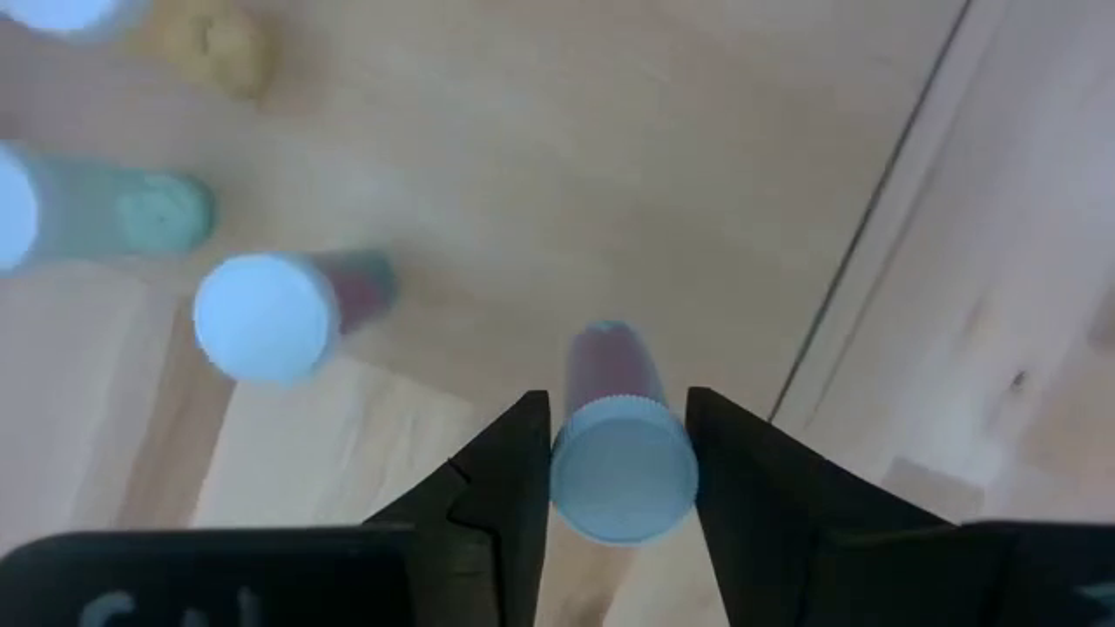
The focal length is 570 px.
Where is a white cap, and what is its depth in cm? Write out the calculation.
Location: (265, 303)
Opposite edges: (194, 318), (338, 318)
Span in pixels = 338 − 194 = 144 px
True span ≈ 2.7 cm
Depth = focal length × true span / span in pixels = 570 × 2.7 / 144 = 10.7 cm
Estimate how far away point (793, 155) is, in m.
0.170
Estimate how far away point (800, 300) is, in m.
0.178
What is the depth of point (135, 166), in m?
0.162
